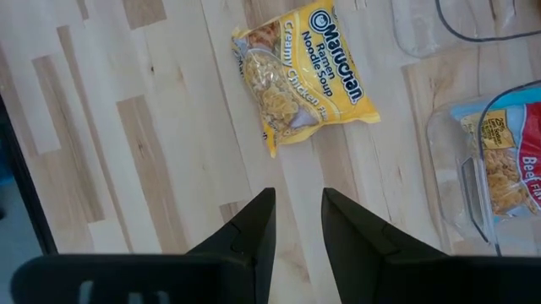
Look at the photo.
Prompt: Suppose the robot spins its wrist half a turn around the camera's viewing axis. Would the light-blue Maruchan packet at (511, 122) then appear right or left of the yellow packet at (297, 68)?
Response: Left

Prompt: Suppose the light-blue Maruchan packet at (511, 122) is dragged straight away from the yellow packet at (297, 68). Which way does it move in the camera's view, left or right?
Response: Right

